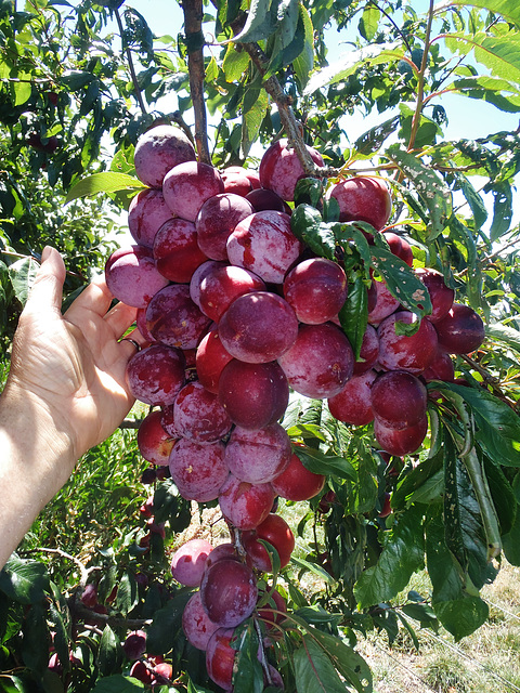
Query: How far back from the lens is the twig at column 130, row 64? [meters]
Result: 0.575
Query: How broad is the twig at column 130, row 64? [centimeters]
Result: 0.4
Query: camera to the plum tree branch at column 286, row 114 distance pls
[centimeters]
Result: 31.6
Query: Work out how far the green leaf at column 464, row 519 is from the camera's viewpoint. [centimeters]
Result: 33.5
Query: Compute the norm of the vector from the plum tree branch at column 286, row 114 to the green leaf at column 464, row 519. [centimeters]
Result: 24.6
